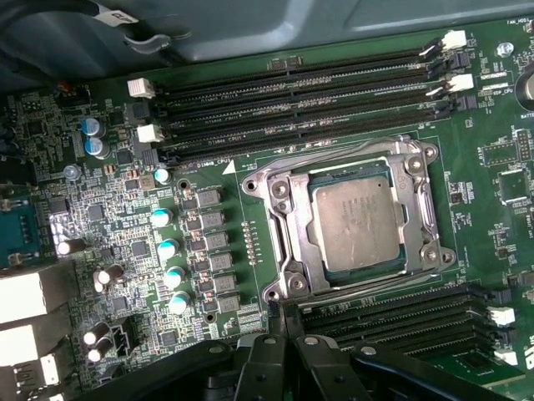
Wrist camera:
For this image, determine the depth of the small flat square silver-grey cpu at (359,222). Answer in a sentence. In this image, the depth of the small flat square silver-grey cpu at (359,222) is roughly 0.163 metres.
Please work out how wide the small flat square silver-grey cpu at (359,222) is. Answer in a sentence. The real-world width of the small flat square silver-grey cpu at (359,222) is close to 0.041 metres.
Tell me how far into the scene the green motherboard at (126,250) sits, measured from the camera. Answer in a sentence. The camera is separated from the green motherboard at (126,250) by 0.161 metres.
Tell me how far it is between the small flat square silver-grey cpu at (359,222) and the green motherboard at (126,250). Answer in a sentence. The Euclidean distance from the small flat square silver-grey cpu at (359,222) to the green motherboard at (126,250) measures 0.115 metres.
